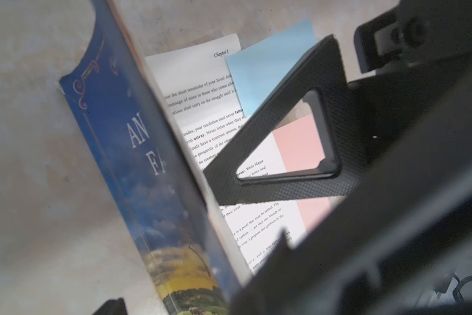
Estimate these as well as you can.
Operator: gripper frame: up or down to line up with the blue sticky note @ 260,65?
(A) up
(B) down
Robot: (A)
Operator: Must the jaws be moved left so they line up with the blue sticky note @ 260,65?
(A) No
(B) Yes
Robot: (A)
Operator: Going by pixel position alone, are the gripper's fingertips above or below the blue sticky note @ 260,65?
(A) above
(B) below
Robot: (B)
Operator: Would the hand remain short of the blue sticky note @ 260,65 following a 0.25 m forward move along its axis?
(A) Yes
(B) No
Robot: (B)
